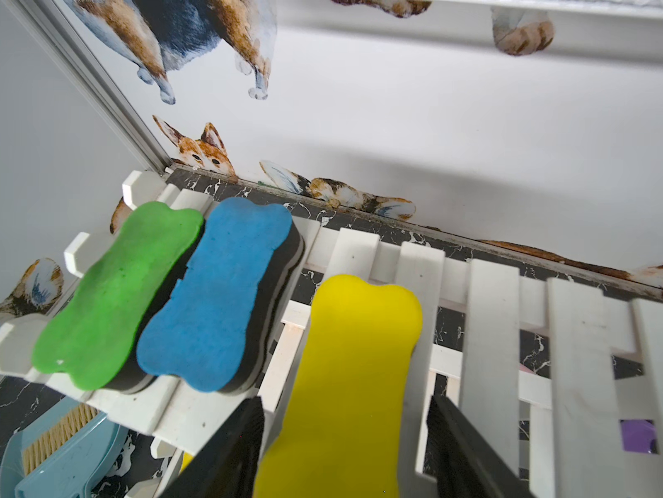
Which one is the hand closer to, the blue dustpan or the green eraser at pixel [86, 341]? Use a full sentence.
Considering the blue dustpan and the green eraser, the one nearest the gripper tips turns out to be the green eraser.
